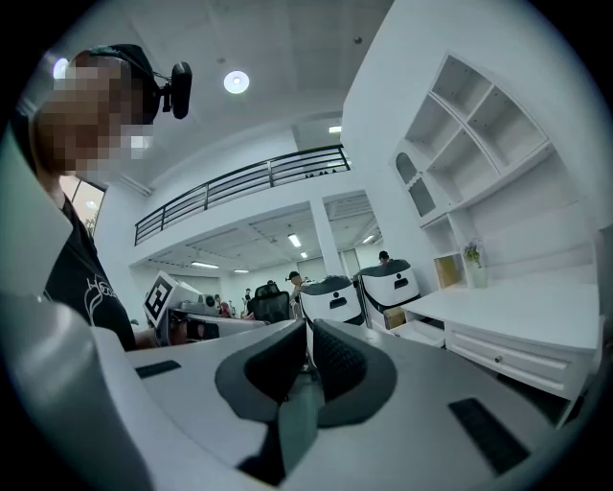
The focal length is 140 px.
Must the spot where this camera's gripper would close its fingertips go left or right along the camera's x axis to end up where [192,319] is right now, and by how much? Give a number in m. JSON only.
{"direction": "left", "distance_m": 0.154}

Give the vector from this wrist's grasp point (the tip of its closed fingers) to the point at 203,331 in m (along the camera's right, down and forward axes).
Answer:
(-0.135, 0.062, 0.046)

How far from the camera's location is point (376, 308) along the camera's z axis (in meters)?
1.308

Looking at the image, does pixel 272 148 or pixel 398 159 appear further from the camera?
pixel 272 148

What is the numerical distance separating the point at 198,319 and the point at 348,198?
296.4cm

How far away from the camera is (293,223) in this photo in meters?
3.479

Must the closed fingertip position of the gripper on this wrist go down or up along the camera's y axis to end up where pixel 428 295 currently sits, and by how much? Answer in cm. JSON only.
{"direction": "down", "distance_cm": 31.5}

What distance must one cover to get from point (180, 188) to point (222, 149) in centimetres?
161.2

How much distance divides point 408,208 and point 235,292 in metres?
5.590

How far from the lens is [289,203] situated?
7.849 ft

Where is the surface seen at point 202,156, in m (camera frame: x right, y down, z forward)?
(-3.046, -2.574, 3.190)

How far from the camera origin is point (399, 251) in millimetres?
1756

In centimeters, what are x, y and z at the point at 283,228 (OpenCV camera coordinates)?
(-62.4, -44.7, 359.3)

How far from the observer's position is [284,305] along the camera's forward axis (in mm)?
1769

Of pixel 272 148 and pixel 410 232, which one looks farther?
pixel 272 148

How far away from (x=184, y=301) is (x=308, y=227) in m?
3.720

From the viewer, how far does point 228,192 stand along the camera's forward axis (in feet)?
9.006

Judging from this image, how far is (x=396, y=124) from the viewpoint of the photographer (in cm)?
107.8

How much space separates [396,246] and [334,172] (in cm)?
186.6

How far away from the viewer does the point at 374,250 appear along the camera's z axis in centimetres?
548.4

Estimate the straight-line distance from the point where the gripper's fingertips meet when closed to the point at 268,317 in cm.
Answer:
187.6

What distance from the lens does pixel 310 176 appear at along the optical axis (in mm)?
2688

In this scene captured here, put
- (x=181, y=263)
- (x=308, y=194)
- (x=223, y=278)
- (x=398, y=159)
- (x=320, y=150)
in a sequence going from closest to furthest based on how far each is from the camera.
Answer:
(x=398, y=159)
(x=308, y=194)
(x=320, y=150)
(x=181, y=263)
(x=223, y=278)

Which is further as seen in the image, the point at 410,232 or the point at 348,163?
the point at 348,163

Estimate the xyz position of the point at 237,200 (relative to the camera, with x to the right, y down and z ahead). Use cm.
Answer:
(-133.6, -84.9, 246.3)

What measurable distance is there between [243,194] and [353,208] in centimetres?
249.3

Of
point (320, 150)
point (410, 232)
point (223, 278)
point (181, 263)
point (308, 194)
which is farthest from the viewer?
point (223, 278)
